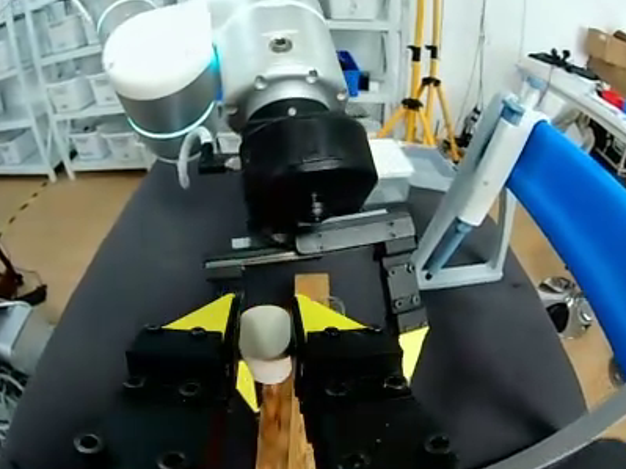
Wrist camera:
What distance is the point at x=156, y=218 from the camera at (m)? It's 0.549 m away.
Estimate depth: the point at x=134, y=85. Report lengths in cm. Close to 22.2 cm.
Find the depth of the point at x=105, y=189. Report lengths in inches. Maybe 76.2 in.
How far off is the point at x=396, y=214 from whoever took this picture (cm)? That's 20.4 cm.
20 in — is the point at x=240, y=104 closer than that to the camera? yes
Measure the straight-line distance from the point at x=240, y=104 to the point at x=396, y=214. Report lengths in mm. Looks like 129 mm.
